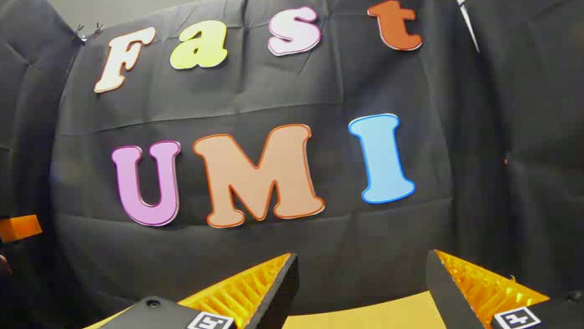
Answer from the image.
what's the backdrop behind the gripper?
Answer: It's a wrinkled black sheet, probably cloth, hung up like a wall.
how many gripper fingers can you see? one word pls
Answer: Two
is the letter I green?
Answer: No, the letter I is blue.
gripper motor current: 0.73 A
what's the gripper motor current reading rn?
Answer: The gripper motor current reads 0.73 A.
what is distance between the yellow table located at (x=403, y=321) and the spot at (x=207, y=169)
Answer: 69.5 centimetres
